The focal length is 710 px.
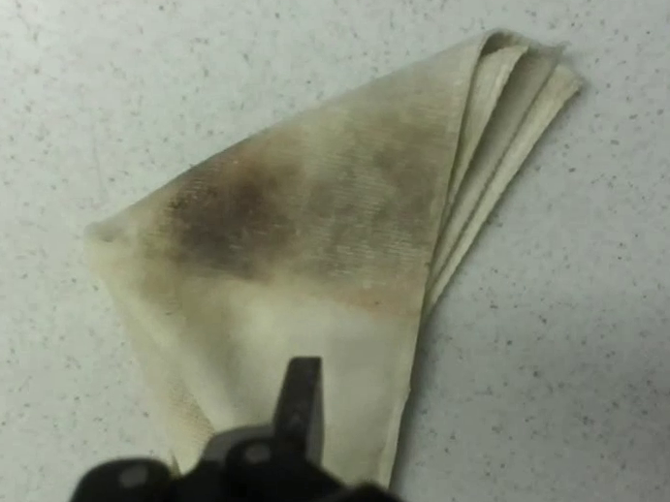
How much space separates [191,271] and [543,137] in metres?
0.15

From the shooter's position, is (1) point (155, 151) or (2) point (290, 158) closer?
(2) point (290, 158)

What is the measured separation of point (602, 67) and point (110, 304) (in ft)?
0.73

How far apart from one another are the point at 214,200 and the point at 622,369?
0.600ft

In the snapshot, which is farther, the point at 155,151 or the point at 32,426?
the point at 32,426

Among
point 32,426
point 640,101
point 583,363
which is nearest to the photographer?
point 640,101

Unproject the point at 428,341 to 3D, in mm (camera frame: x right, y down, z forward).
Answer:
(40, 39, 300)

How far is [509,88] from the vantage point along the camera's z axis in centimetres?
26.6

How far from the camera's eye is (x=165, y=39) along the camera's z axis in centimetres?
28.7

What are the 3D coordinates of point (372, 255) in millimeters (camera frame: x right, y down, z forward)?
(15, 2, 279)

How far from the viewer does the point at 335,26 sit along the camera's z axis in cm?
28.0

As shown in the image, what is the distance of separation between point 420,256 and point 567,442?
0.11 m

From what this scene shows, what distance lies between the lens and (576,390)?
0.30 m

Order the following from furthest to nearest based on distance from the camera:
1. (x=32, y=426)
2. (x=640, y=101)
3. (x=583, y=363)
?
(x=32, y=426), (x=583, y=363), (x=640, y=101)

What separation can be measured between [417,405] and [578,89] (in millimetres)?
146

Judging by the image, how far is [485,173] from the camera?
276 mm

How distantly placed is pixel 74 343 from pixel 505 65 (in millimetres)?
213

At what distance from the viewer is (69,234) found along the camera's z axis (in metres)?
0.31

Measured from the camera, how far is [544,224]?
286 mm

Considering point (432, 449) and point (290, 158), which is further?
point (432, 449)

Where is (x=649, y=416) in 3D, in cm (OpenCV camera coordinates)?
(13.6, 7.1, 29.7)

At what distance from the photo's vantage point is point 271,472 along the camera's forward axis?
0.360ft

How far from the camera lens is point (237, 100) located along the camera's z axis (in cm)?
28.8
